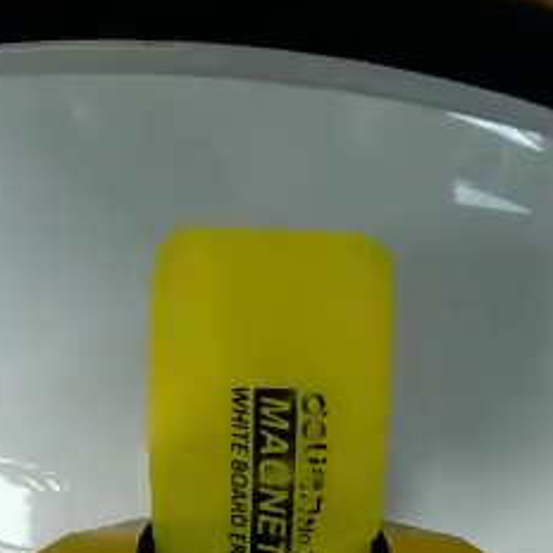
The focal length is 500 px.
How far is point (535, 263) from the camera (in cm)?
18.0
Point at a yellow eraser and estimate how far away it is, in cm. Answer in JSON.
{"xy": [275, 322], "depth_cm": 9.1}
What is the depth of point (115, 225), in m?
0.164
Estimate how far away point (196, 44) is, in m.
0.176
